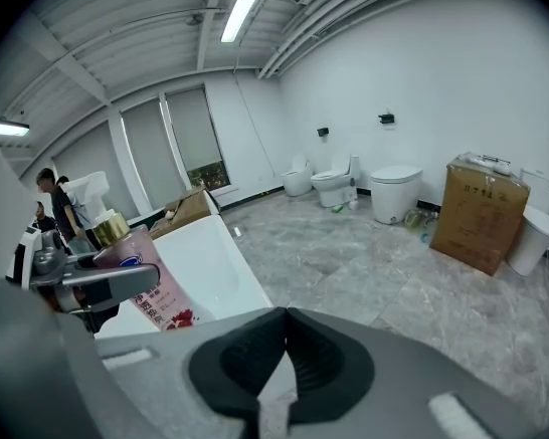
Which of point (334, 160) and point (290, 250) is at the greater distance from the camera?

Point (334, 160)

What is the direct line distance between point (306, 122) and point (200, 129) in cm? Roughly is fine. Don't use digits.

Two hundred eight centimetres

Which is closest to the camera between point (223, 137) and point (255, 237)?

Point (255, 237)

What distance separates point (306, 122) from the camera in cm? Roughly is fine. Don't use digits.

Two hundred seventy-four centimetres

